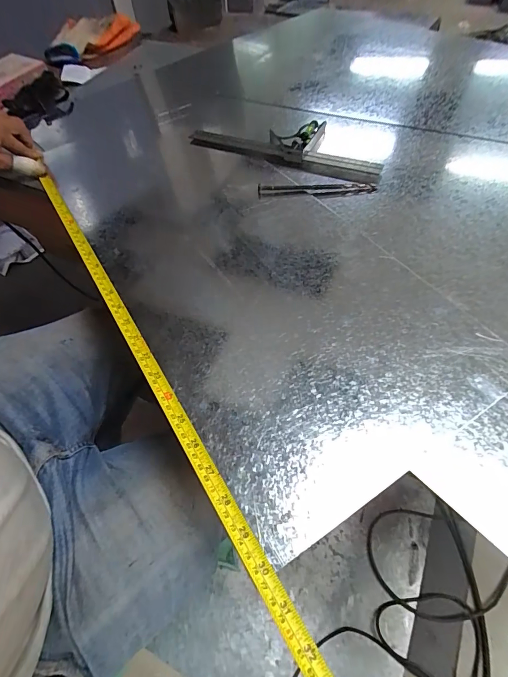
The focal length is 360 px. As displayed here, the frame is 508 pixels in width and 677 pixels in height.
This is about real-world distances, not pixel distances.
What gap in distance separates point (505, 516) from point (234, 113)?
78.9 centimetres

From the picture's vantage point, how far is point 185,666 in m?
0.719

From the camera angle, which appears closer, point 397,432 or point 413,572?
point 397,432

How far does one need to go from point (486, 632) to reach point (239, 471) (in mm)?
829

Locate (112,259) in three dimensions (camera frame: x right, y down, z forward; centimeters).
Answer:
(-17.2, -9.5, 43.3)

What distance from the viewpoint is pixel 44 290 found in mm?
1739

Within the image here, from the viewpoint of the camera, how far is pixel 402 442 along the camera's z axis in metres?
0.277

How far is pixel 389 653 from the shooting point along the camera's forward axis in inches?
28.11

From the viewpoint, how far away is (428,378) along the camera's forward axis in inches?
12.08

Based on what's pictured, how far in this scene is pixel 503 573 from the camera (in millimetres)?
770

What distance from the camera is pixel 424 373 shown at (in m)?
0.309

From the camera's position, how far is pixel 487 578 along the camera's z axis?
0.768 metres

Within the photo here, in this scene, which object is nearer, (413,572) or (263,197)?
(263,197)

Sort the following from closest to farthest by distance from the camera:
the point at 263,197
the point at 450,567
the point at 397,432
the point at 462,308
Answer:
the point at 397,432 → the point at 462,308 → the point at 263,197 → the point at 450,567

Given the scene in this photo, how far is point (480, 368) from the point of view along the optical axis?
308 millimetres

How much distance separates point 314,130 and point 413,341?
41.1 centimetres

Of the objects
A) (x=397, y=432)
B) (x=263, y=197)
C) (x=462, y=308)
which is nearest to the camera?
(x=397, y=432)

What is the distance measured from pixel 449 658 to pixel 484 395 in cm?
74.9

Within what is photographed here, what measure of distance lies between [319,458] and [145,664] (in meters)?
0.771

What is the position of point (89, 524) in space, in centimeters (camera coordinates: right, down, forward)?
(-17.9, 20.3, 38.8)

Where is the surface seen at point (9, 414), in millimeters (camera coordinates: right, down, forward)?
(-295, 92, 430)

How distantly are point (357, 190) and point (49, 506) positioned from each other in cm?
52.5

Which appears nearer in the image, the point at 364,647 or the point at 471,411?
the point at 471,411
